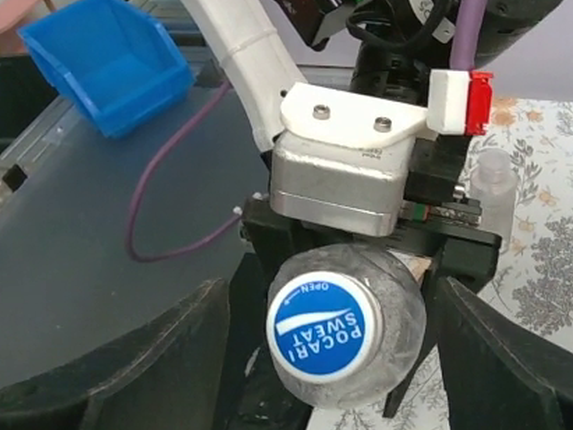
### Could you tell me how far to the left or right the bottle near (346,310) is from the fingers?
0.4 cm right.

